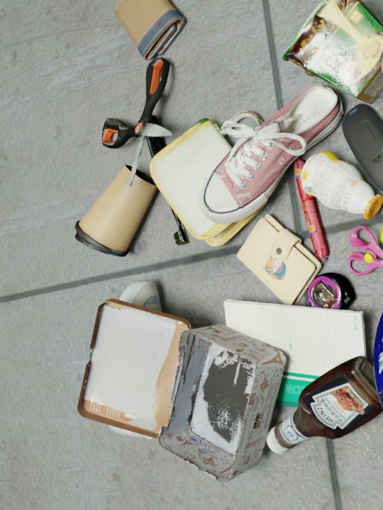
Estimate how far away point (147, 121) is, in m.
0.99
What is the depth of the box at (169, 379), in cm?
89.2
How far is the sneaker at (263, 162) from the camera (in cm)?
85.3
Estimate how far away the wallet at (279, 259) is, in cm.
90.5
